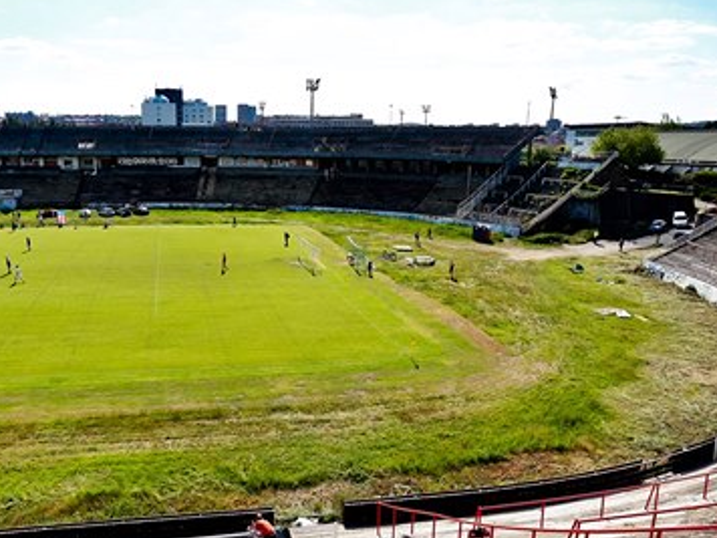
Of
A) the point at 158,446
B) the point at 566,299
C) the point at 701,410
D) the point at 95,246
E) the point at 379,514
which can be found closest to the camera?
the point at 379,514

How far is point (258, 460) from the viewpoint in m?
18.7

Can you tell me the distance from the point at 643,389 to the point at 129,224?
53434mm

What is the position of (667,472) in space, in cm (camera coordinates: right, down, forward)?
(844, 567, 1946)

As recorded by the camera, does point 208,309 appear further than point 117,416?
Yes

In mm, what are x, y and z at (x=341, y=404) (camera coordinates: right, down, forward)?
(-642, 4666, 22829)

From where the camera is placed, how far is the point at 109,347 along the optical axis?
26.9 m

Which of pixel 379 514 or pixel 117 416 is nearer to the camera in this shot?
pixel 379 514

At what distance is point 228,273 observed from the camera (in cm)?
4240

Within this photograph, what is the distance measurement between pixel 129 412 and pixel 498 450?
38.3ft

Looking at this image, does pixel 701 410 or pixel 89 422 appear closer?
pixel 89 422

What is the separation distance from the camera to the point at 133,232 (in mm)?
60013

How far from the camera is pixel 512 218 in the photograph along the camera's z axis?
2691 inches

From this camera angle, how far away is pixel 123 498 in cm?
1640

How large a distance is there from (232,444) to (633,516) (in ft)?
35.1

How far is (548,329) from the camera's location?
33.4 metres

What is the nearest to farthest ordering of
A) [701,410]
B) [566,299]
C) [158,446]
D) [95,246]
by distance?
[158,446] < [701,410] < [566,299] < [95,246]

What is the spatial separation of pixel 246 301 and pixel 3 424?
56.1 feet

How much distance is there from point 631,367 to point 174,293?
905 inches

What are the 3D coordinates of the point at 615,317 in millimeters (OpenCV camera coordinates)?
(13103, 2574, 36467)

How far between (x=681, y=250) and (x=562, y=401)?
32702 millimetres

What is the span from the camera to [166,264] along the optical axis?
44.6m

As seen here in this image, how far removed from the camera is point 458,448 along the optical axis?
66.5 ft
